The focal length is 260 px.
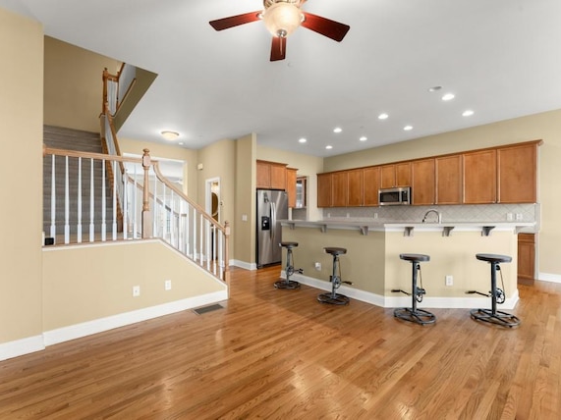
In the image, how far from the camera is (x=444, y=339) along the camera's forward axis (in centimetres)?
257

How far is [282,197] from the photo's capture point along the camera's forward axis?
627 cm

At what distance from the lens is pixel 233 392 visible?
5.97 ft

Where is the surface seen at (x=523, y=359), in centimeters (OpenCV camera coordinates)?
(208, 128, 220)

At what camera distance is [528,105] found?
4.18m

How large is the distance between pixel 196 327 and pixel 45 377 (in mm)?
1219

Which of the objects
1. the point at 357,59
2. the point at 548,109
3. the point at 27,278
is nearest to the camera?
the point at 27,278

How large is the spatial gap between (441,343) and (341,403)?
1375 millimetres

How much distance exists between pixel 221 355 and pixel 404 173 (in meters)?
5.51

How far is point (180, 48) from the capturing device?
2.71 meters

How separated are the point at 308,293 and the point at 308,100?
297cm

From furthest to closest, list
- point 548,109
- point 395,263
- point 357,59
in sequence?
point 548,109
point 395,263
point 357,59

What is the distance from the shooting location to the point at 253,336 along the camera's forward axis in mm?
2632

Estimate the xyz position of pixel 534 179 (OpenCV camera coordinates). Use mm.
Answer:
(4398, -536, 4450)

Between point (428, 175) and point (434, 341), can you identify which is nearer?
point (434, 341)

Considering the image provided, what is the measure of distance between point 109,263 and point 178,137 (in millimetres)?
3815

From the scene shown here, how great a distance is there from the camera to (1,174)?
7.14 feet

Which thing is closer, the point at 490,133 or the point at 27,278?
the point at 27,278

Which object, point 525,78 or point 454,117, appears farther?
point 454,117

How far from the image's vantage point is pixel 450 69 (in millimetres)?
3051

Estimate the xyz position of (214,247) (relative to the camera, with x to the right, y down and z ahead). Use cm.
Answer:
(-96, 55, 376)

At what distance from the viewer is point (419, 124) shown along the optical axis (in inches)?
198

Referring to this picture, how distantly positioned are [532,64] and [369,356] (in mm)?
3704
